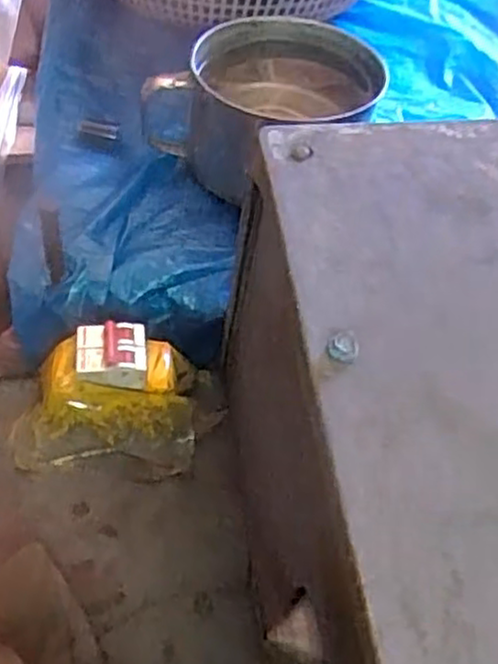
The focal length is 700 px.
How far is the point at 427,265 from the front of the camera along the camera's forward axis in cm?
29.7

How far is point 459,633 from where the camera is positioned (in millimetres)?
221

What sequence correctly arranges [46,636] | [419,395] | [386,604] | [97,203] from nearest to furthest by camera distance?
[386,604]
[419,395]
[46,636]
[97,203]

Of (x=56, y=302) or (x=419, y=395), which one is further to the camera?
(x=56, y=302)

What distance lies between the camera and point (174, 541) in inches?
17.79

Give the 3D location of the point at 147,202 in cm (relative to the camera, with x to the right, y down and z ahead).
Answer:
(-7.7, -9.8, 51.5)

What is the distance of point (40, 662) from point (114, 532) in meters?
0.100

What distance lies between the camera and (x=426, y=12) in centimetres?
72.3

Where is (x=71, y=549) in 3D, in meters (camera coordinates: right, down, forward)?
(-0.111, 0.135, 0.437)

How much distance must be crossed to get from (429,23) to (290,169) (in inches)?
18.83

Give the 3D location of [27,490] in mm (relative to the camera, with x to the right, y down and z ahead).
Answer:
(-146, 104, 453)

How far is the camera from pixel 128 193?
1.695 ft

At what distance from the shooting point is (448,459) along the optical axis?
25.2cm

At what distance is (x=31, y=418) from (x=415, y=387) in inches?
11.83

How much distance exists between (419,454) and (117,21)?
60.4cm

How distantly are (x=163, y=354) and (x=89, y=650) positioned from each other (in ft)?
0.601

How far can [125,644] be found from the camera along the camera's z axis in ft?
1.353

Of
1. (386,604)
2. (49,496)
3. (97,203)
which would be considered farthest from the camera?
(97,203)

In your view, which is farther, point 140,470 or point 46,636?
point 140,470

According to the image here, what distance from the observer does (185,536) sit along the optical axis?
0.454m

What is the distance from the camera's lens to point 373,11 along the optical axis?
2.401 ft

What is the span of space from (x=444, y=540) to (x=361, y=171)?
16.8 centimetres
